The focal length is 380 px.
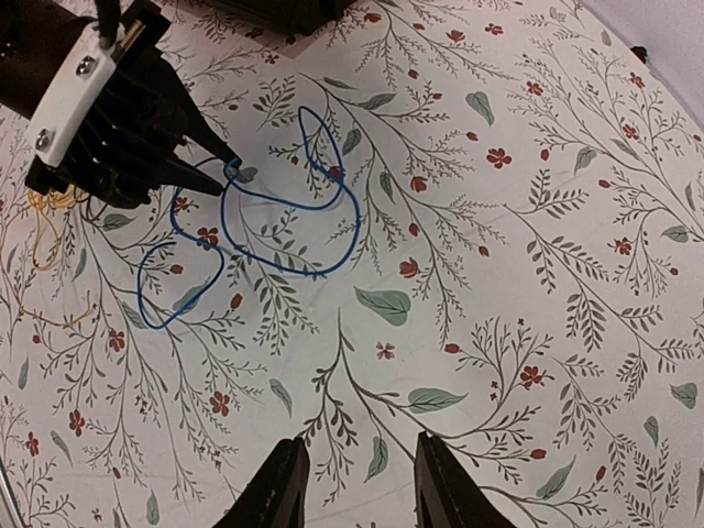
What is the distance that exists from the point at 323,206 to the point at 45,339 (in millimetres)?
240

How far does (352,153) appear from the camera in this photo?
241mm

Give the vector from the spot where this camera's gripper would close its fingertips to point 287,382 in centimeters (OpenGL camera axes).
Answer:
(-3.9, -1.6, -11.0)

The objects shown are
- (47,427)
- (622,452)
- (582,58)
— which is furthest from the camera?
(582,58)

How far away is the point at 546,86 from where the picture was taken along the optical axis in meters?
0.251

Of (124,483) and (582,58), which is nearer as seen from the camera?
(124,483)

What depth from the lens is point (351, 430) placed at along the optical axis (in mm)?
193

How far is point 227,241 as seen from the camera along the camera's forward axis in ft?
0.753

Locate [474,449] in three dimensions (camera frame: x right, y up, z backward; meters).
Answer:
(0.068, -0.105, -0.185)

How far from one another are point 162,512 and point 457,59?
0.389m

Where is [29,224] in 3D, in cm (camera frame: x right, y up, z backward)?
(-29.3, 3.3, -25.0)

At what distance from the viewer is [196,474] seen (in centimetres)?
18.9

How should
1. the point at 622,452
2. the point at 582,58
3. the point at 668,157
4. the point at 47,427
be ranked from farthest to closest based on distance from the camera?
the point at 582,58 > the point at 668,157 > the point at 47,427 > the point at 622,452

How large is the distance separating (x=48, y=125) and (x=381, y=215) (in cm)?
18.2

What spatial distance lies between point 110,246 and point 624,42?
512 millimetres

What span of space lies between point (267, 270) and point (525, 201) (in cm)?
16.9

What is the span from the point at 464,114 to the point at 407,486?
0.243 meters

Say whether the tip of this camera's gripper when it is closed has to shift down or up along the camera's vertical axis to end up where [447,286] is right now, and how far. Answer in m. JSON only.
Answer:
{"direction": "up", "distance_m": 0.038}

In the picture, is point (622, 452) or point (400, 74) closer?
point (622, 452)

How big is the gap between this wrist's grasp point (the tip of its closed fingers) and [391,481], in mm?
115

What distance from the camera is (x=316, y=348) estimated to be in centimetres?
20.7

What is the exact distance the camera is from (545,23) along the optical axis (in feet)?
0.898

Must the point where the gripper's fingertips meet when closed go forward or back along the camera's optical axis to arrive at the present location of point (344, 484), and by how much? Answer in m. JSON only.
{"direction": "forward", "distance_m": 0.091}

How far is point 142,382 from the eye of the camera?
0.678ft

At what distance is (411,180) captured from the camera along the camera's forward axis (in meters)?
0.233

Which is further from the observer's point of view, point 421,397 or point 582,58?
point 582,58

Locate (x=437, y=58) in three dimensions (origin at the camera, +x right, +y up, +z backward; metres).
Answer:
(0.066, 0.160, -0.263)
